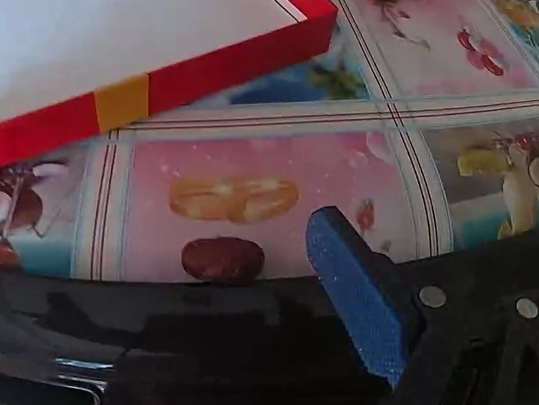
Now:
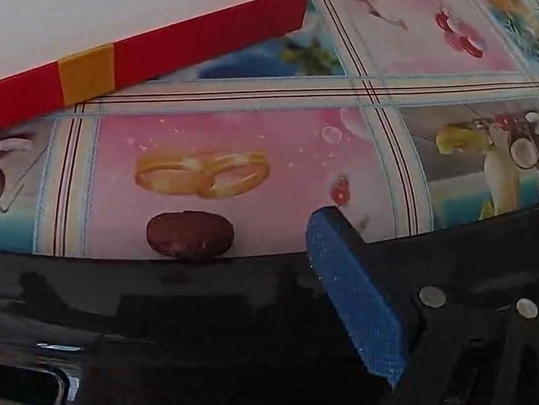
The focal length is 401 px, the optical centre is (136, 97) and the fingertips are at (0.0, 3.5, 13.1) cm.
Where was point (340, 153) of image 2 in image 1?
[364, 178]
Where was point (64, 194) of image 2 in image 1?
[101, 220]
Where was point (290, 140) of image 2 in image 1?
[317, 165]
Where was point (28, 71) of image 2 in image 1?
[64, 102]
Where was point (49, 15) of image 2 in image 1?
[80, 41]
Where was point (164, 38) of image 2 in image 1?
[197, 66]
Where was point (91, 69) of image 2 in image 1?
[126, 97]
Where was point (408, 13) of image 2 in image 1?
[431, 33]
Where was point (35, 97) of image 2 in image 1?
[70, 125]
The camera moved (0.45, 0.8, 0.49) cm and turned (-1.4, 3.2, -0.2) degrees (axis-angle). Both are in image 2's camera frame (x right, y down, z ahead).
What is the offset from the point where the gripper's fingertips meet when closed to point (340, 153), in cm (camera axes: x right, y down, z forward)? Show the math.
In image 1: (364, 178)
Lens distortion: too large to triangulate
Estimated depth ≈ 15.3 cm
Right of the camera ≈ 8.6 cm
Down from the camera ≈ 2.4 cm
Offset = (right, down, depth) − fingertips = (8.6, 2.4, 15.3) − (0.0, 3.5, 13.1) = (8.6, -1.1, 2.2) cm
Is that point where the fingertips would close? no
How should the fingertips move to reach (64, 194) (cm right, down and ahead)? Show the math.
In image 1: (101, 220)
Lens distortion: too large to triangulate
Estimated depth ≈ 15.2 cm
Right of the camera = (x − centre x) × depth ÷ focal length = (64 − 136) × 15.2 ÷ 401 = -2.7 cm
Down from the camera = (y − centre y) × depth ÷ focal length = (194 − 97) × 15.2 ÷ 401 = 3.7 cm
Offset = (right, down, depth) − fingertips = (-2.7, 3.7, 15.2) − (0.0, 3.5, 13.1) = (-2.7, 0.2, 2.1) cm
Is that point where the fingertips would close? no
